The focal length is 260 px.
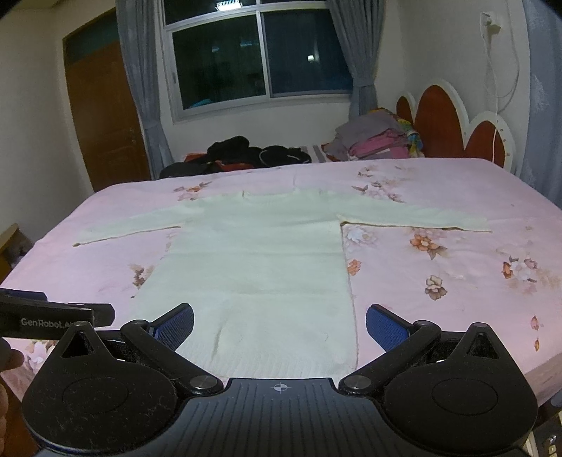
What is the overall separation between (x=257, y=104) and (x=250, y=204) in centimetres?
178.2

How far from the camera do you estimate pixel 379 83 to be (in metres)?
1.881

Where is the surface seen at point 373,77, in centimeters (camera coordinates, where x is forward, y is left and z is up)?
(185.0, -81.7, 143.4)

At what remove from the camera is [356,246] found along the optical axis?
1.640ft

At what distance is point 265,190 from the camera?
2.496 ft

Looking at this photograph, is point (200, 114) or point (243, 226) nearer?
point (243, 226)

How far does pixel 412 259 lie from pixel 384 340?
1.283ft

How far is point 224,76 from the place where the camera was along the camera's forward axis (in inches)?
77.49

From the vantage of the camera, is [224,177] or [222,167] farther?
[222,167]

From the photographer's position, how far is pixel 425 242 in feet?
1.578

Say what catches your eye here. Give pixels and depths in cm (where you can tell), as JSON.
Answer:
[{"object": "brown door", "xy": [105, 115], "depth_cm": 197.0}, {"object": "red headboard", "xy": [439, 119], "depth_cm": 133.6}, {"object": "dark window", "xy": [259, 59]}]

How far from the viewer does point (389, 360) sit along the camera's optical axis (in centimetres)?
6.5

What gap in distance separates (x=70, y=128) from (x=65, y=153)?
0.979ft

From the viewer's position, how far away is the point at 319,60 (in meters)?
1.879

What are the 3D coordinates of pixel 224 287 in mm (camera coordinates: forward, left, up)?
(431, 94, -75)

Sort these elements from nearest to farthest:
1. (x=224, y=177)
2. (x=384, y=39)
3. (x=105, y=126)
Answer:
(x=224, y=177) → (x=384, y=39) → (x=105, y=126)

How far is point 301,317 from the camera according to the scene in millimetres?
365

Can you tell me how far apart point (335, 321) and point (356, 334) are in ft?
0.123
